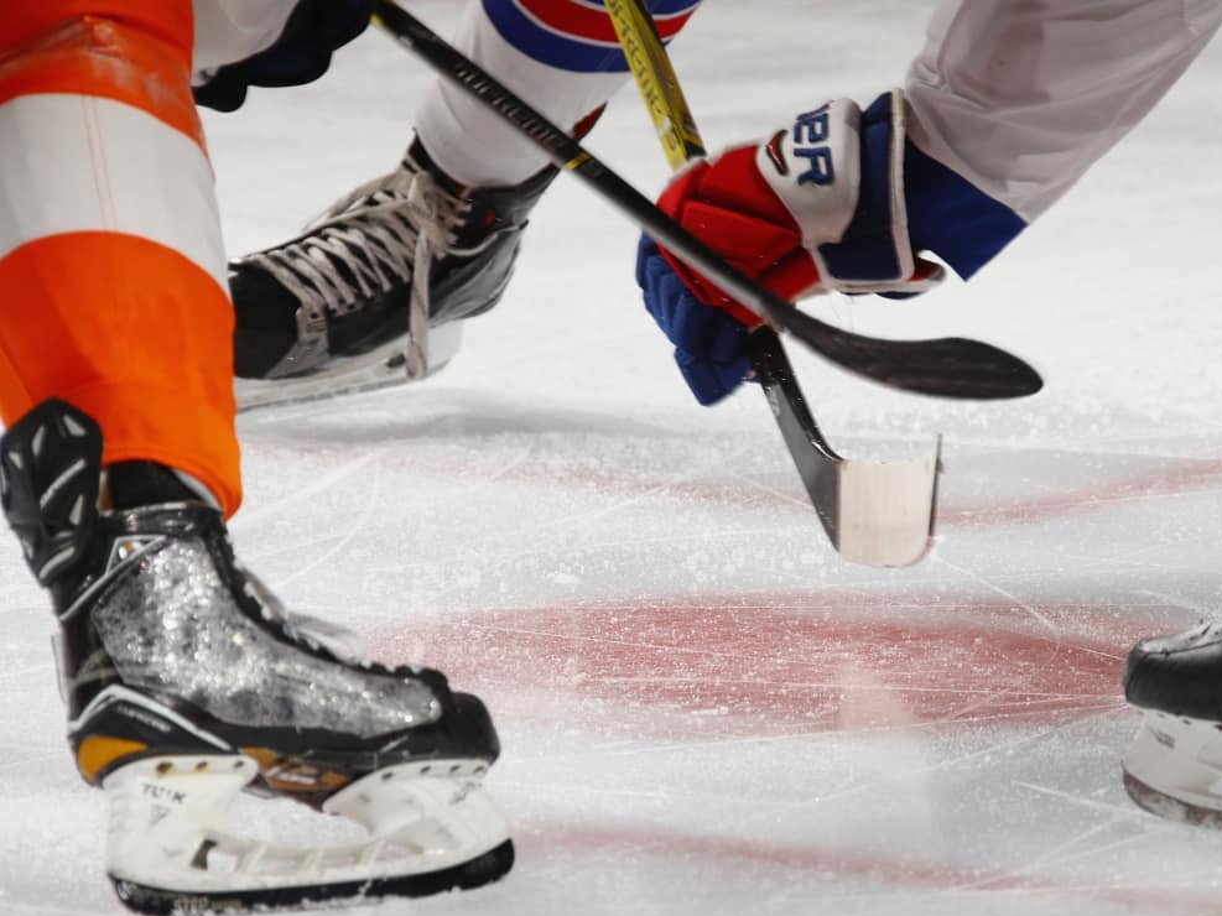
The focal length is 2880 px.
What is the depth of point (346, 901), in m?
1.65
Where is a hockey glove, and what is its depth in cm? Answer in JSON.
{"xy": [785, 232], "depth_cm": 220.9}
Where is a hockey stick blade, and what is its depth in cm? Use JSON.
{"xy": [845, 485], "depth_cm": 196.7}
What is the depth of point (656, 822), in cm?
176.8
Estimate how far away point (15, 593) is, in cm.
213.9
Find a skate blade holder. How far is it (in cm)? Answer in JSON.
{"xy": [259, 870], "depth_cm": 165.0}
